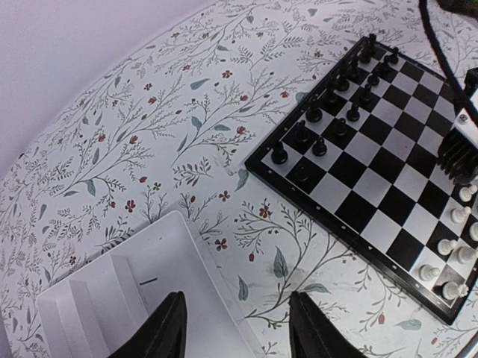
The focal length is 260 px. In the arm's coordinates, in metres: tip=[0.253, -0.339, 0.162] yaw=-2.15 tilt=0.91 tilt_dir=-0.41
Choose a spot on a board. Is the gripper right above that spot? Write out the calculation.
Board: pixel (377, 190)
Going straight down, the gripper lands at: (272, 294)
Error right in the picture ≈ 0.114 m
Error up in the picture ≈ 0.090 m
Picture right, in the arm's axes = (cos(yaw), sin(yaw)) = (cos(-2.15), sin(-2.15)) = (-0.547, -0.837)
Picture up, in the arm's axes = (-sin(yaw), cos(yaw)) = (0.837, -0.547)
Move = error right × picture right + error up × picture up = 0.114 × (-0.547, -0.837) + 0.090 × (0.837, -0.547) = (0.013, -0.145) m
Goal = tip + move = (0.253, -0.339) + (0.013, -0.145) = (0.266, -0.484) m
Distance to move = √(0.013² + (-0.145)²) = 0.146 m
Lined up (within 0.02 m)? 0.146 ≥ 0.02, so no
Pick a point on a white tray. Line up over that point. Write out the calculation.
White tray: pixel (93, 309)
Going straight down, the gripper lands at: (272, 294)
Error right in the picture ≈ -0.224 m
Error up in the picture ≈ -0.037 m
Picture right, in the arm's axes = (cos(yaw), sin(yaw)) = (cos(-2.15), sin(-2.15)) = (-0.547, -0.837)
Picture up, in the arm's axes = (-sin(yaw), cos(yaw)) = (0.837, -0.547)
Move = error right × picture right + error up × picture up = -0.224 × (-0.547, -0.837) + (-0.037) × (0.837, -0.547) = (0.092, 0.208) m
Goal = tip + move = (0.253, -0.339) + (0.092, 0.208) = (0.345, -0.131) m
Distance to move = √(0.092² + 0.208²) = 0.227 m
Lined up already (within 0.02 m)? 0.227 ≥ 0.02, so no
